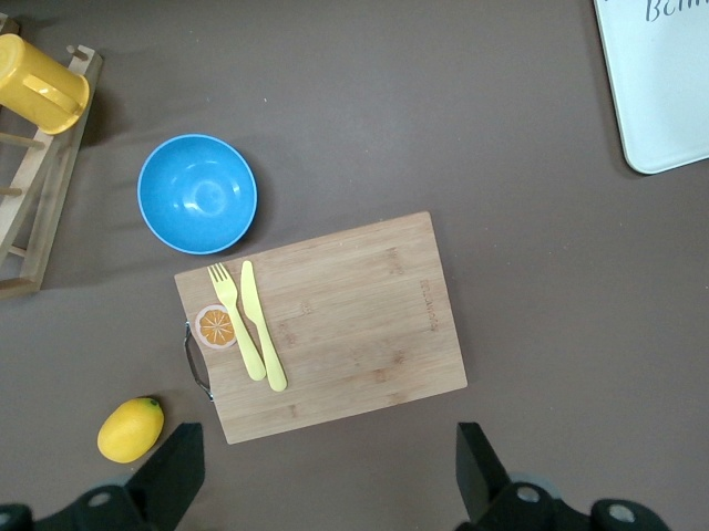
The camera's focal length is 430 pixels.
Question: From where this photo was taken, how far away is the spot at (544, 59)?
Answer: 52.4 centimetres

Question: Is the spot at (322, 30) more distant from the camera than 40 centimetres? True or false?
Answer: true

Question: distance from camera to the spot at (624, 238)?
Answer: 55.5 centimetres

Question: What's the z-distance of the spot at (119, 271) from the camera?
Answer: 54.5 centimetres

